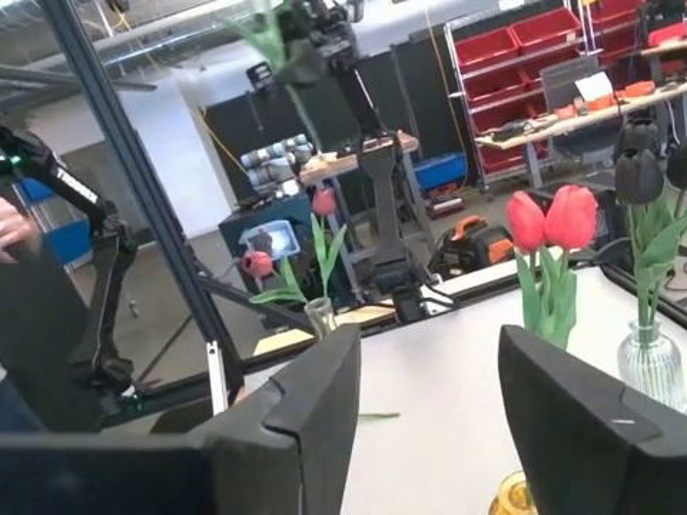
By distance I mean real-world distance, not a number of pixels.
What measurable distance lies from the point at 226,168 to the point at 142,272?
1.741 metres

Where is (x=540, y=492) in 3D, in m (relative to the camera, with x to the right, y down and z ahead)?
(0.036, 0.043, 0.080)

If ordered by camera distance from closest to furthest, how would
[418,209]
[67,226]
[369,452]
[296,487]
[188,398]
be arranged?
1. [296,487]
2. [369,452]
3. [188,398]
4. [418,209]
5. [67,226]

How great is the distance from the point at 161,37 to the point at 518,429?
5630 millimetres

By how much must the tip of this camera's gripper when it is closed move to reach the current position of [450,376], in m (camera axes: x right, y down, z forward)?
(0.141, 0.162, 0.580)

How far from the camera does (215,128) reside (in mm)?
4947

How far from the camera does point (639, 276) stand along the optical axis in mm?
396

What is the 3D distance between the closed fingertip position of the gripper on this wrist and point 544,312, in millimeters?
263

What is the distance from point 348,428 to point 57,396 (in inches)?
123.57

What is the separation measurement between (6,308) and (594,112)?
3683 mm

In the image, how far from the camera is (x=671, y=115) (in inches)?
122.74

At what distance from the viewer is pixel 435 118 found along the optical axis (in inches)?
174.40

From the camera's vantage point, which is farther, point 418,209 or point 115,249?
point 418,209

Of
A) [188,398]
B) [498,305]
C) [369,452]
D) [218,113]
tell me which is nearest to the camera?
[369,452]

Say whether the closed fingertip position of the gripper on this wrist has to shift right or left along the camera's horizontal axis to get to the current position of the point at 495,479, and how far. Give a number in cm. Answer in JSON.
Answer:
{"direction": "right", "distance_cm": 14.5}

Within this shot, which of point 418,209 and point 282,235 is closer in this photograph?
point 282,235

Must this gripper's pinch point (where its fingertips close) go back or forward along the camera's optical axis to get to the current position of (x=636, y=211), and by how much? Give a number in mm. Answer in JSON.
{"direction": "forward", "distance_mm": 255}

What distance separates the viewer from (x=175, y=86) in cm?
509.2

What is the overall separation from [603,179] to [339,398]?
2715 mm

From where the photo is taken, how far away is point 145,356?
3.695 meters

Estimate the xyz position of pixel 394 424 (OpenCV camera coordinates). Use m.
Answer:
(0.072, 0.231, 0.636)

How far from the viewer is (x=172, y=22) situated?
4.647 metres

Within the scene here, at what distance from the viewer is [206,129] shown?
510.4cm

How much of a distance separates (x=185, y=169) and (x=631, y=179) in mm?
5241

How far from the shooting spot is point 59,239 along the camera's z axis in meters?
4.099

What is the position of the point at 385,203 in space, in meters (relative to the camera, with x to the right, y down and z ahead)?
(0.085, -0.104, 0.902)

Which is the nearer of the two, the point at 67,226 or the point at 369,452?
the point at 369,452
